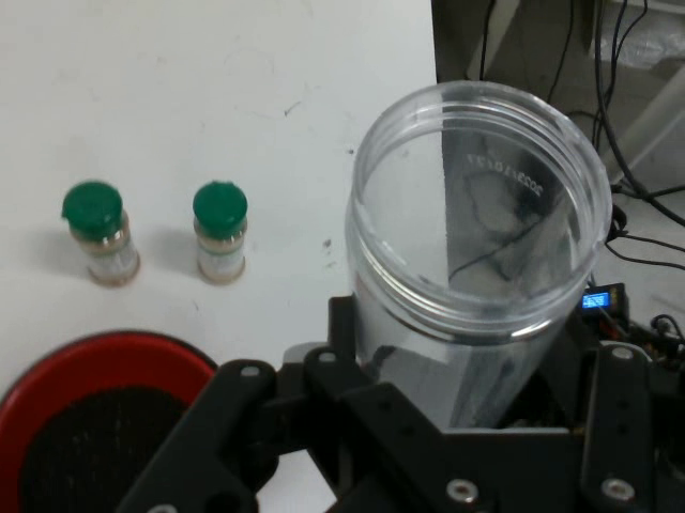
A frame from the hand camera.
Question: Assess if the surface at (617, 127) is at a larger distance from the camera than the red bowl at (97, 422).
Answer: yes

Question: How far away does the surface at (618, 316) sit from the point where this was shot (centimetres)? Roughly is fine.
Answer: about 82 cm

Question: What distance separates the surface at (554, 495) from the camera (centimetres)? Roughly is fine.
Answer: about 10 cm

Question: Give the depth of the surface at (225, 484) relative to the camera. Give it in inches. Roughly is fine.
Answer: about 4 in

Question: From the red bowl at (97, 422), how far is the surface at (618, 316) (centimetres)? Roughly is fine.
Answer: about 64 cm

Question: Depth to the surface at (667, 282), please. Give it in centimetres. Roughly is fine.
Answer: about 127 cm

